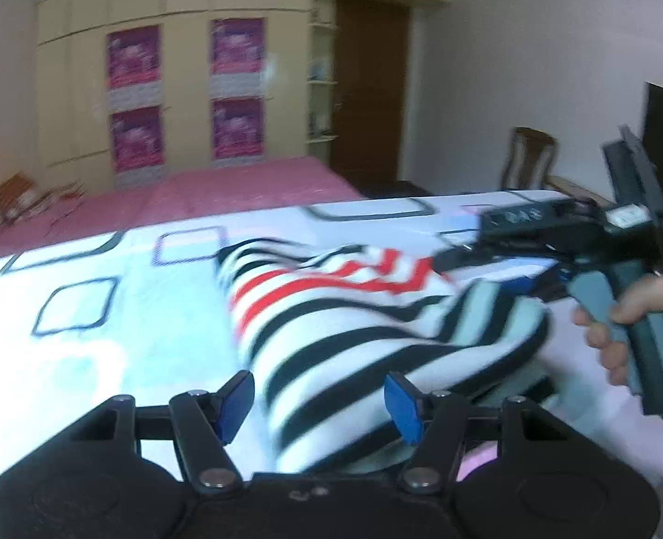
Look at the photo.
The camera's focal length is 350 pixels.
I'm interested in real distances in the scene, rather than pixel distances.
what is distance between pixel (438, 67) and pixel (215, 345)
Around 3.407 m.
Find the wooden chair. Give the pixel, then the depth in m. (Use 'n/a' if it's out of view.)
(532, 159), 2.041 m
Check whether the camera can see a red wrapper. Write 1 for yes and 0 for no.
0
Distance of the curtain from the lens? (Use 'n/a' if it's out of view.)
n/a
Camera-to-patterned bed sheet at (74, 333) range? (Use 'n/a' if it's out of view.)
Around 0.284 m.
